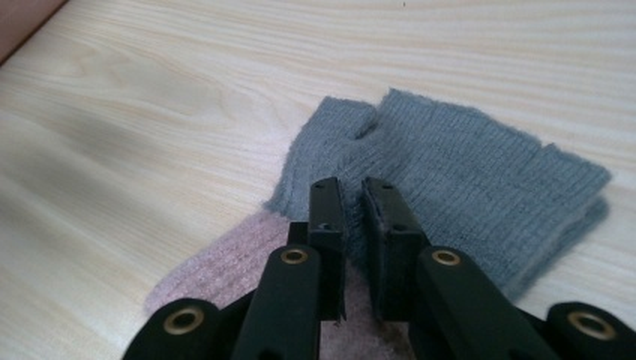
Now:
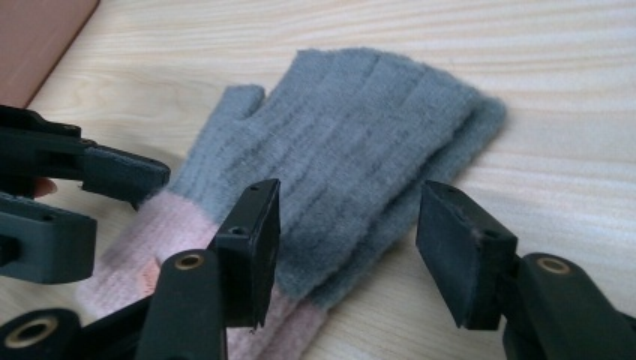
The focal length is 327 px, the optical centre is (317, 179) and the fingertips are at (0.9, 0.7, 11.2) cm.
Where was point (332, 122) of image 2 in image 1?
[444, 179]
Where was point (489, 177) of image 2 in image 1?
[579, 264]
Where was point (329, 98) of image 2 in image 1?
[436, 152]
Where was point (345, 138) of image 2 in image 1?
[462, 199]
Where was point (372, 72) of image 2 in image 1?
[484, 135]
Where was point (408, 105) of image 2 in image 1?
[529, 175]
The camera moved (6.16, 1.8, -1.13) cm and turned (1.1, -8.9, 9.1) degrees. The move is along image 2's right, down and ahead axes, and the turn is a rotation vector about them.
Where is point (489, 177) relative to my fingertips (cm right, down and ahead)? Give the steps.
Match in image 1: (579, 264)
Lens distortion: small
Corrected for the turn = (579, 264) rotated by (-1.1, 8.9, -9.1) degrees = (690, 231)
Shift in x = 690 - 489 = 201 px
Pixels from centre = 690 - 317 = 373 px
Depth = (focal length * move right - pixels from centre * move ahead) / shift = (327 * 6.16 - 373 * (-1.13)) / 201 = (2014.32 - (-421.49)) / 201 = 2435.81 / 201 = 12.1 cm
Right of the camera = (x - centre x) * depth / focal length = (489 - 317) * 12.1 / 327 = 6.4 cm
Down from the camera = (y - centre y) * depth / focal length = (177 - 179) * 12.1 / 327 = -0.1 cm
From the fingertips = (right, down, depth) - fingertips = (6.4, -0.1, 12.1) - (0.9, 0.7, 11.2) = (5.5, -0.8, 0.9) cm
Between the fingers? no
